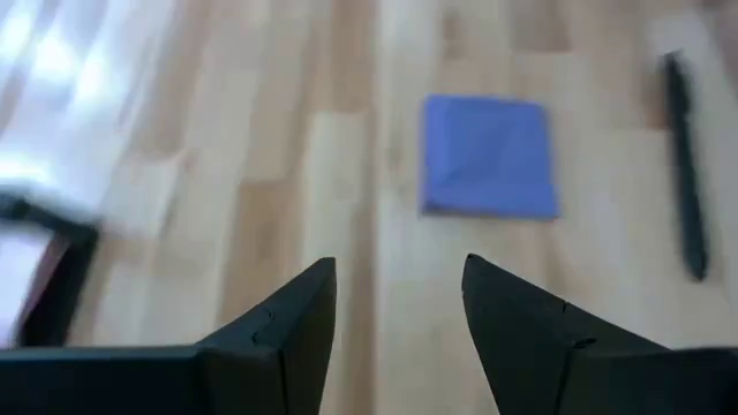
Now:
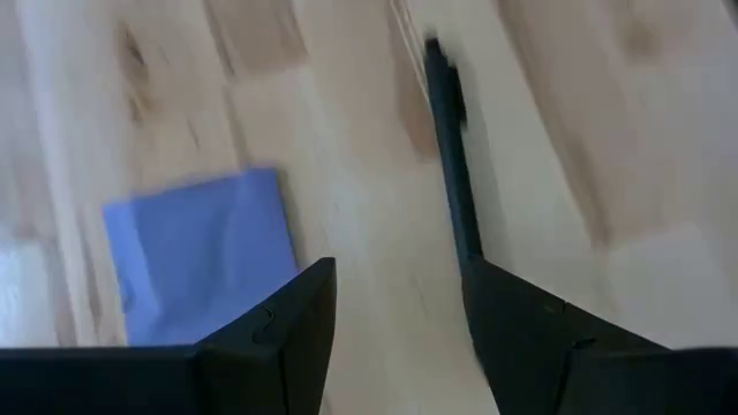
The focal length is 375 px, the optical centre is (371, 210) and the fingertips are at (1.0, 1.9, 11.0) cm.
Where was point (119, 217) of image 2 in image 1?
[431, 107]
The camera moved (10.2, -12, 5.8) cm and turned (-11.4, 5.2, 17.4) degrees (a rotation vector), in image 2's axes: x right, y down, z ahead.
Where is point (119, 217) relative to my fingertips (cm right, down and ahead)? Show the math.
Match in image 1: (431, 107)
Lens distortion: small
With the camera's turn undone = (431, 107) rotated by (11.4, -5.2, -17.4) degrees = (353, 14)
Parallax in x = 353 - 119 = 234 px
Pixels from centre = 353 - 371 = -18 px
Depth = (focal length · move right - pixels from centre · move ahead) / parallax = (375 · 10.2 - (-18) · 5.8) / 234 = (3825 - (-104.4)) / 234 = 3929.4 / 234 = 16.8 cm
Right of the camera = (x - centre x) · depth / focal length = (119 - 371) · 16.8 / 375 = -11.3 cm
Down from the camera = (y - centre y) · depth / focal length = (217 - 210) · 16.8 / 375 = 0.3 cm
From the fingertips = (right, down, depth) - fingertips = (-11.3, 0.3, 16.8) - (1.0, 1.9, 11.0) = (-12.3, -1.6, 5.8) cm
If I closed now, would that point be between the fingertips? no
